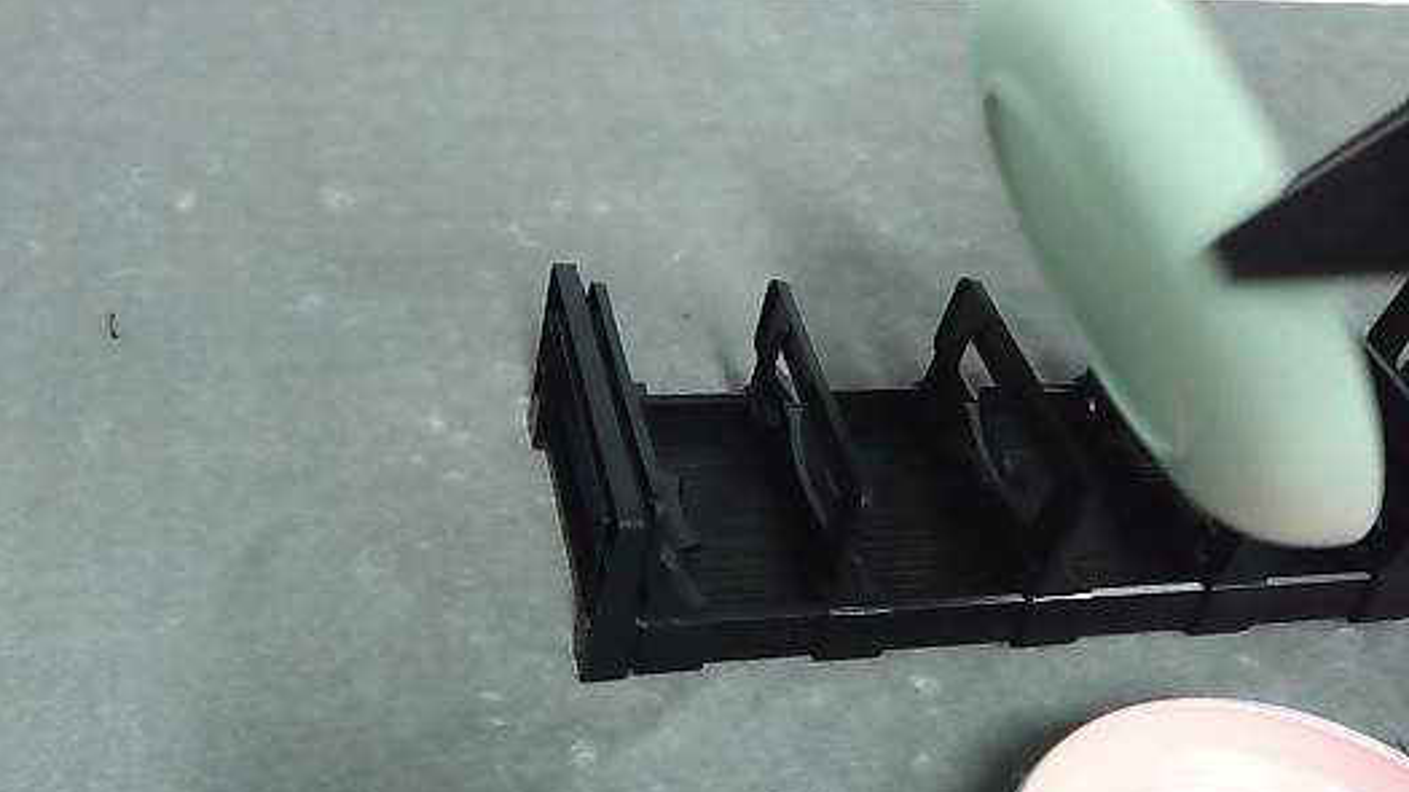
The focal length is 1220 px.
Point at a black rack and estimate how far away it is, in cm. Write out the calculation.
Position in the image: (785, 516)
Edges: (970, 280), (970, 642)
Span in the image = 642 − 280 = 362 px
Physical span ≈ 13.1 cm
Distance from the camera = focal length × physical span ÷ span in the image = 1220 × 13.1 ÷ 362 = 44.1 cm
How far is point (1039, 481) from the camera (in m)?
0.44
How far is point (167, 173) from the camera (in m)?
0.55
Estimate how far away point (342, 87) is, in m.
0.61
